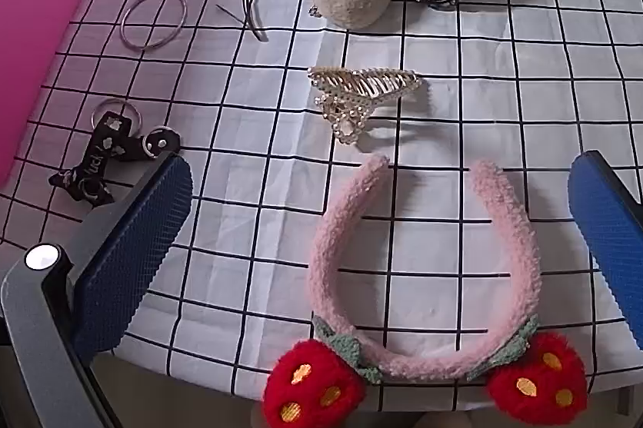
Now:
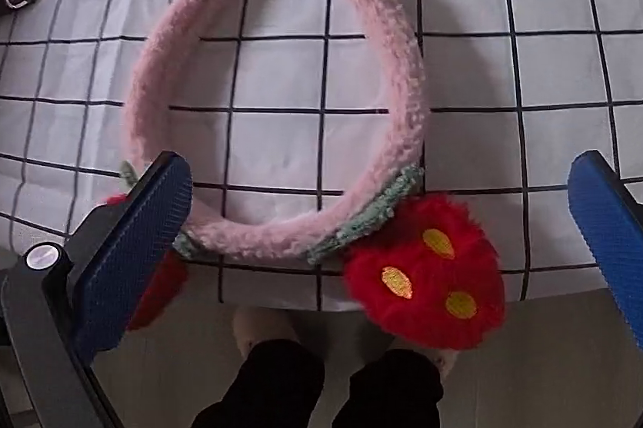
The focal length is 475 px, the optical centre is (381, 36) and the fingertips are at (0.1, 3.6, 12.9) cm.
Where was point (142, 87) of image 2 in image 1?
[326, 259]
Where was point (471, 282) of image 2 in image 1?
[570, 383]
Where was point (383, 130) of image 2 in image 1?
[509, 290]
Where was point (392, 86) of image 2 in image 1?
[519, 262]
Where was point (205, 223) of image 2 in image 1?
[390, 359]
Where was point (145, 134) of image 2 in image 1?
[331, 295]
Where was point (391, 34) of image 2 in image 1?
[519, 227]
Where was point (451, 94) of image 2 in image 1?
[548, 263]
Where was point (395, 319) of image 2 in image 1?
[524, 410]
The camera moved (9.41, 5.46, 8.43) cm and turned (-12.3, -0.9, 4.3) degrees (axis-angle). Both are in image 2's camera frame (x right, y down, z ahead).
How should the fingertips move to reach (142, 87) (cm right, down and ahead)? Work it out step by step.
In image 1: (326, 259)
Lens distortion: too large to triangulate
Depth by eye ≈ 20.9 cm
Right of the camera ≈ -11.6 cm
Down from the camera ≈ 2.5 cm
From the fingertips = (right, down, depth) − fingertips = (-11.6, 2.5, 20.9) − (0.1, 3.6, 12.9) = (-11.7, -1.1, 8.0) cm
Between the fingers? no
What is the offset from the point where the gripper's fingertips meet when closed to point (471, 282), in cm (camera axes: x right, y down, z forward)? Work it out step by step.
In image 1: (570, 383)
Lens distortion: too large to triangulate
Depth by eye ≈ 15.6 cm
Right of the camera ≈ 3.3 cm
Down from the camera ≈ 9.1 cm
From the fingertips = (right, down, depth) − fingertips = (3.3, 9.1, 15.6) − (0.1, 3.6, 12.9) = (3.2, 5.5, 2.7) cm
Between the fingers? no
